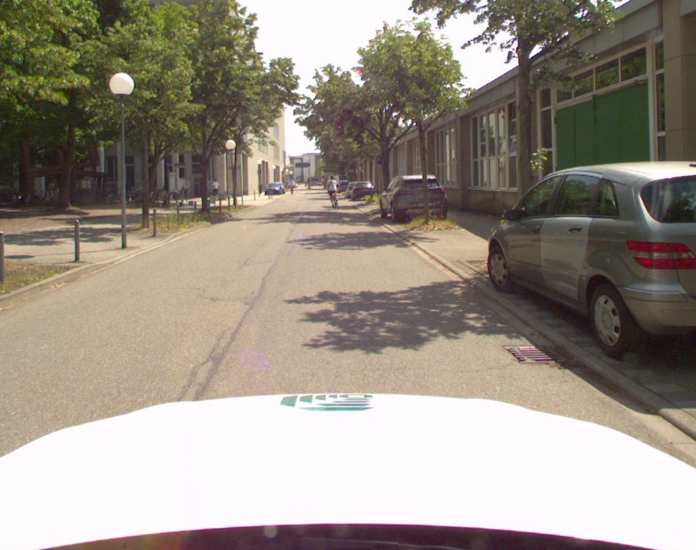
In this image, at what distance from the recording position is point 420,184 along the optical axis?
19539 mm

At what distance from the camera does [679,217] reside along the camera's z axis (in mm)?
4589

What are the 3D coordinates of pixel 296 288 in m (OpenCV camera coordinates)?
(-0.75, 0.17, 8.17)

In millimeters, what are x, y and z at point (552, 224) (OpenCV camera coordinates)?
(2098, -531, 5978)

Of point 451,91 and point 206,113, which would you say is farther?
point 206,113

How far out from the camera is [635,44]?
11615 mm

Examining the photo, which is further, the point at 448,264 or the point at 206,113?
the point at 206,113

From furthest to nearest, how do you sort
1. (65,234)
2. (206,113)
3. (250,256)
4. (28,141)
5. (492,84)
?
(28,141), (206,113), (492,84), (65,234), (250,256)

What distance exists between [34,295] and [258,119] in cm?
2780

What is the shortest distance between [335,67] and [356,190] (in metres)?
16.5

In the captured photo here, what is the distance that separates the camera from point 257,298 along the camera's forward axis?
7.46 meters

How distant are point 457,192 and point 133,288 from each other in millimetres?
21188

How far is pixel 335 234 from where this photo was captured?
1632 centimetres

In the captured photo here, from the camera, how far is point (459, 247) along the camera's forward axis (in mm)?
12467

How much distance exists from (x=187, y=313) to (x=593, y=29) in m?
7.34

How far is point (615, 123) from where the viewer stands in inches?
504

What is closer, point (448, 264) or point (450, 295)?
point (450, 295)

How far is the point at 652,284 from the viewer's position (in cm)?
454

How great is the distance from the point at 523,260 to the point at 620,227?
2108 millimetres

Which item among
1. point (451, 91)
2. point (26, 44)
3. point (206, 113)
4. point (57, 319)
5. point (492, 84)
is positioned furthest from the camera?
point (206, 113)

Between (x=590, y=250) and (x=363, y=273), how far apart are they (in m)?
4.60

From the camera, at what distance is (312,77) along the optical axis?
89.4 feet

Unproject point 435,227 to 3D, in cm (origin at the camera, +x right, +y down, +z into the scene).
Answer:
(255, -141, 1696)
